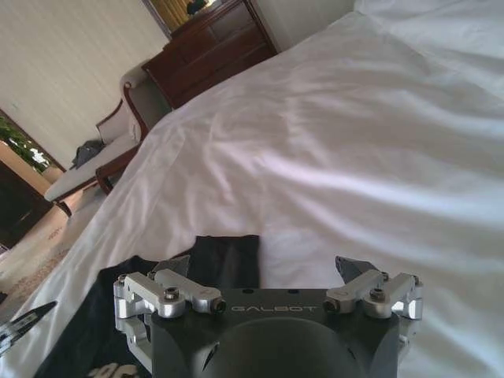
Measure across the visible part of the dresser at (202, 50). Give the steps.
True span ≈ 113.8 cm
Edges: (152, 78), (259, 20)
Span in the image = √((259 - 152)² + (78 - 20)²) = 122 px
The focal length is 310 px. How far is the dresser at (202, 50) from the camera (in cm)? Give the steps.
Distance from the camera = focal length × true span / span in the image = 310 × 113.8 / 122 = 289.2 cm
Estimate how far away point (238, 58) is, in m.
2.773
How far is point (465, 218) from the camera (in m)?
0.316
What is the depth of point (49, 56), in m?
3.348
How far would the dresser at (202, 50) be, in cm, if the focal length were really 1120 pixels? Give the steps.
Distance from the camera = focal length × true span / span in the image = 1120 × 113.8 / 122 = 1044.7 cm
